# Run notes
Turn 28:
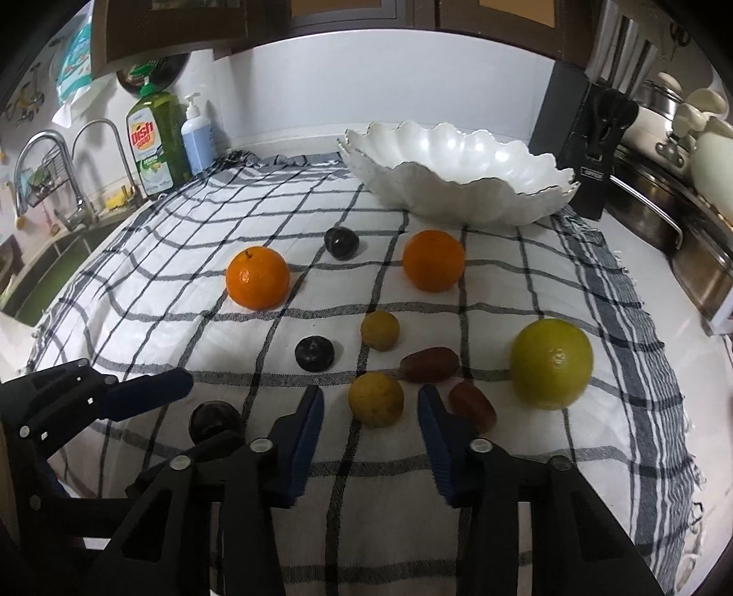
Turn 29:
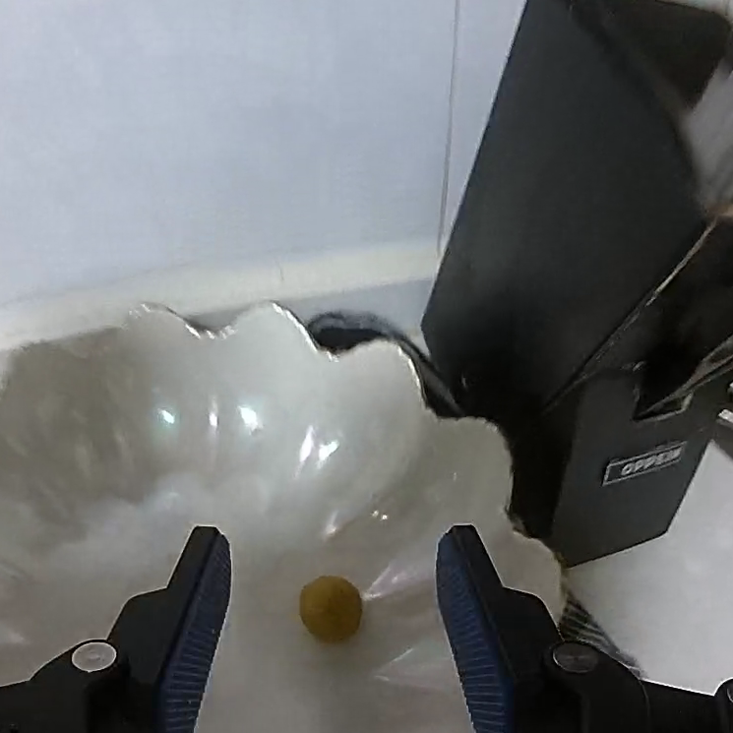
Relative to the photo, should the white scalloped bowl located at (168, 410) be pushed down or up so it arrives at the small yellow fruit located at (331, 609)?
down
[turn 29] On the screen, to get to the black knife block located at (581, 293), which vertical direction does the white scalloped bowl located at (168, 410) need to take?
up
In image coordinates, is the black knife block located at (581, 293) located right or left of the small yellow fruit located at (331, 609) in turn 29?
right
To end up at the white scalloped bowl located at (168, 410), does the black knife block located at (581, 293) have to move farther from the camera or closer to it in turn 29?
farther
